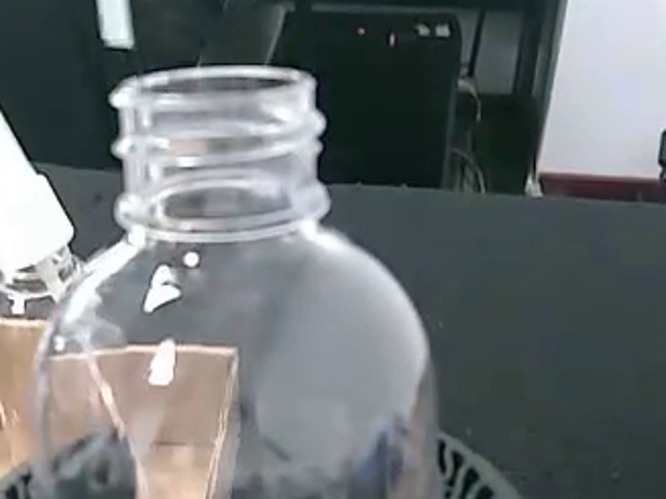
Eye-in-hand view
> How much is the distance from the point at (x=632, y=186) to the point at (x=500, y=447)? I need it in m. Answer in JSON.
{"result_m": 1.35}
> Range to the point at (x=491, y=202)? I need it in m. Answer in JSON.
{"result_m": 0.44}
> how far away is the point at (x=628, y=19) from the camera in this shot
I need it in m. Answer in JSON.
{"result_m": 1.51}
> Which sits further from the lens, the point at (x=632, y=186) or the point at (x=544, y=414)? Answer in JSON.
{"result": "point at (x=632, y=186)"}
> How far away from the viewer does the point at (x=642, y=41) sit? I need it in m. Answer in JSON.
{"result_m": 1.50}
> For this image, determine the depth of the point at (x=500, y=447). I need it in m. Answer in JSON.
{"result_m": 0.32}
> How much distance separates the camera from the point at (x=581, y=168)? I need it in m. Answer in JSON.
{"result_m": 1.68}
